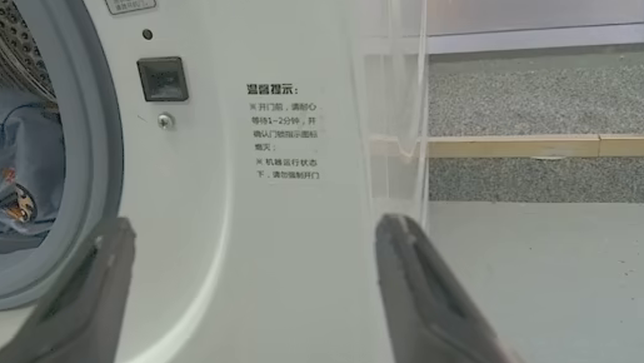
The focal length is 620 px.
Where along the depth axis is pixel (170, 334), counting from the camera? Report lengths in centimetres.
37.8

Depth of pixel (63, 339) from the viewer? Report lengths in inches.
3.0

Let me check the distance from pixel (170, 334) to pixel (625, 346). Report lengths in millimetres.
590

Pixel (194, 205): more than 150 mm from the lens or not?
yes

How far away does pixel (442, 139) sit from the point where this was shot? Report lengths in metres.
0.986

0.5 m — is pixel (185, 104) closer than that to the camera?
yes

